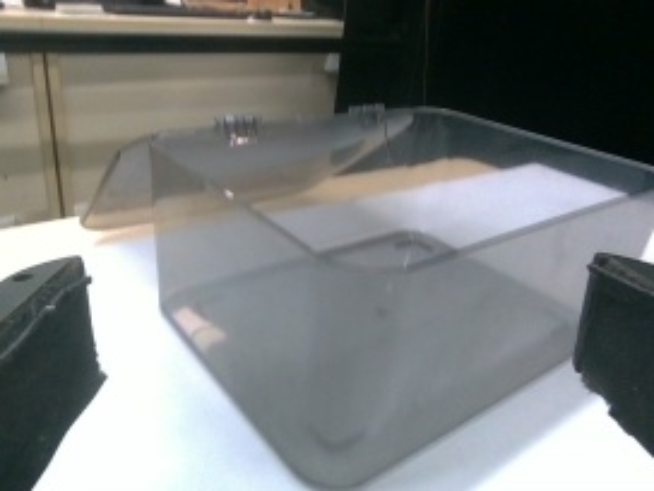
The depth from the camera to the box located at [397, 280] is 16 centimetres.
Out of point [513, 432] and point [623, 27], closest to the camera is point [513, 432].
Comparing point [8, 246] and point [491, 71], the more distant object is point [491, 71].
